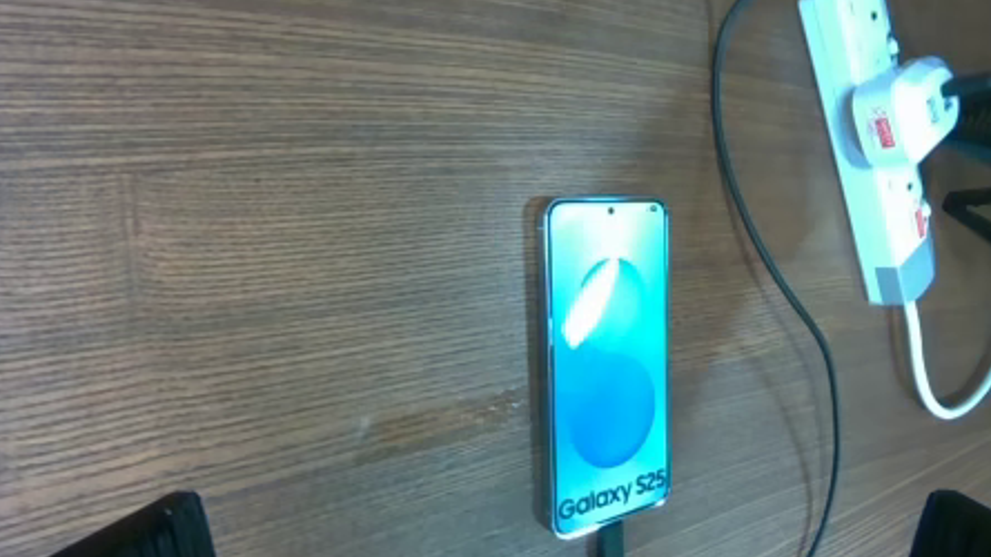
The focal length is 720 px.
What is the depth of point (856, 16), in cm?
40.5
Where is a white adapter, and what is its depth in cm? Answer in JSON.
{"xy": [865, 83], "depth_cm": 40.7}
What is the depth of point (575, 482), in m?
0.315
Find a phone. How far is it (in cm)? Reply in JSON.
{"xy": [606, 232], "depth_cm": 31.8}
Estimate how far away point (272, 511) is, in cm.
24.3
